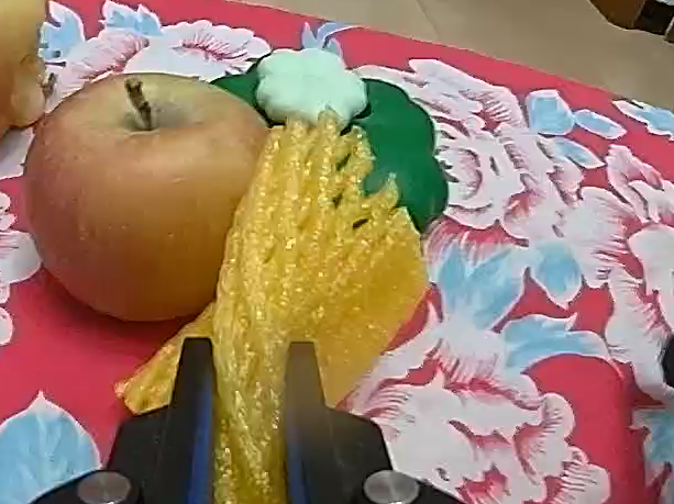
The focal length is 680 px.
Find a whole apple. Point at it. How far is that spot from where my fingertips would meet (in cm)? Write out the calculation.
Where the fingertips would meet: pixel (256, 362), depth ≈ 13.1 cm
Whole apple: pixel (140, 170), depth ≈ 15.7 cm
Ahead = object depth - fingertip depth = 15.7 - 13.1 = 2.6 cm
Right of the fingertips ≈ -2.7 cm
Down from the fingertips ≈ -3.9 cm
Total distance = √(ahead² + right² + down²) = √(2.6² + (-2.7)² + (-3.9)²) = 5.4 cm
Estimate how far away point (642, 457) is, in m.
0.189
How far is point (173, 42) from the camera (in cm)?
30.4
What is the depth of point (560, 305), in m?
0.234
